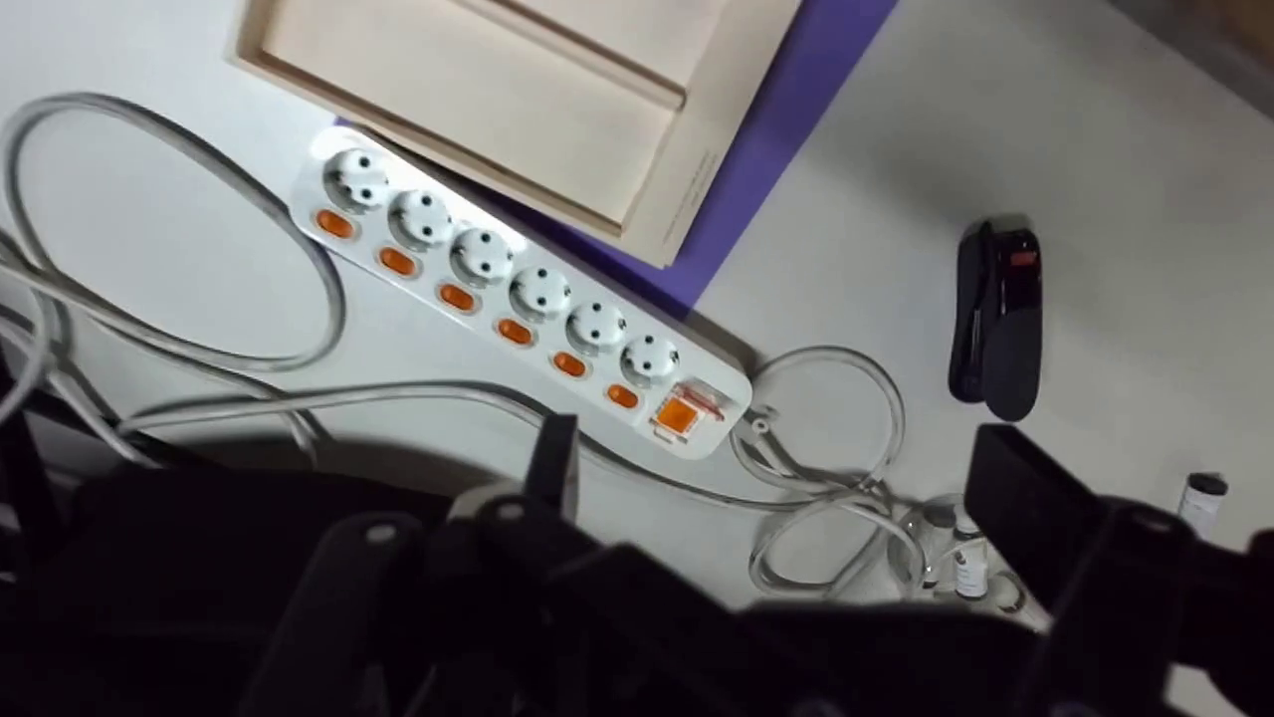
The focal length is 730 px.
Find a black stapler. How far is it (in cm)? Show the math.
Pixel: (997, 347)
Endpoints: (991, 411), (1005, 231)
Span in the image = √((1005 − 991)² + (411 − 231)²) = 181 px
True span ≈ 11.9 cm
Distance from the camera = focal length × true span / span in the image = 730 × 11.9 / 181 = 48.0 cm
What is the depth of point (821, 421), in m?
0.547
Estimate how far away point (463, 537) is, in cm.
11.4
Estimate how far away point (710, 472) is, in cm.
55.5
